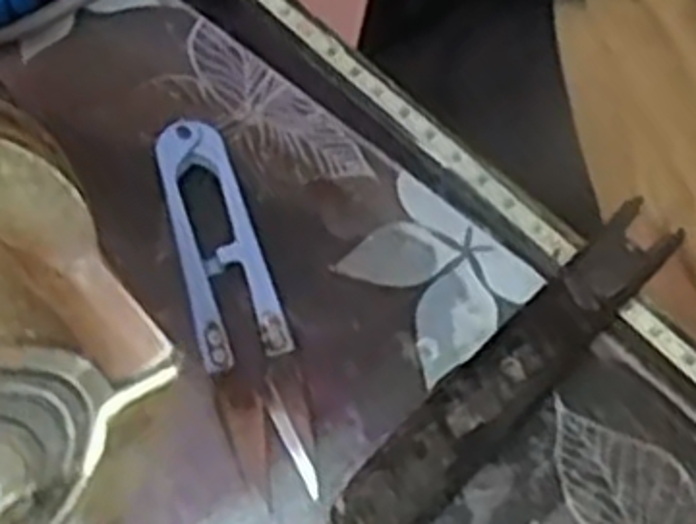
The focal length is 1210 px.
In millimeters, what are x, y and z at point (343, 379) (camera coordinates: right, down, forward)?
(-2, 29, 311)

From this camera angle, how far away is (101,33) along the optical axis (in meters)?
0.354

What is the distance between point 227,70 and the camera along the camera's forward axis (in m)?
0.348

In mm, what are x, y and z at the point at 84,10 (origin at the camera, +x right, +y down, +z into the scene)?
(-80, -76, 353)

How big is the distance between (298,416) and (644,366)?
0.289 feet

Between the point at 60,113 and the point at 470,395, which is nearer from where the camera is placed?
the point at 470,395

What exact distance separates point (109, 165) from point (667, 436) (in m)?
0.161

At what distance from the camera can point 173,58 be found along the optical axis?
0.350 metres

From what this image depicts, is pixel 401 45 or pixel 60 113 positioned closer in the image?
pixel 60 113

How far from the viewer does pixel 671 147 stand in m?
0.453

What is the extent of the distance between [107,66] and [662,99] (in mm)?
219

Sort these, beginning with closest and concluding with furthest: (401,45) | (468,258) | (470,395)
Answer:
(470,395) < (468,258) < (401,45)

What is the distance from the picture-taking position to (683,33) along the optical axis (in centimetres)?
46.3

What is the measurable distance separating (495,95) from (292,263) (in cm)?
22.1

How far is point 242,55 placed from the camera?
1.151ft

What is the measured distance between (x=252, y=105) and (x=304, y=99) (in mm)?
15

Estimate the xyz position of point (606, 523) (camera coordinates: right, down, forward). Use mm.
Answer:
(60, 60, 298)

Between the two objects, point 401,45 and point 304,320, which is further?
point 401,45

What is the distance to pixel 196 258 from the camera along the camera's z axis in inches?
12.62

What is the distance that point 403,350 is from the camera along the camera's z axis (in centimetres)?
31.4

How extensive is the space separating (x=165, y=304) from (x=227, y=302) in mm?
17

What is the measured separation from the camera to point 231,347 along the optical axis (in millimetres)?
307

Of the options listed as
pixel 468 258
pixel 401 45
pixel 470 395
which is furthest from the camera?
pixel 401 45
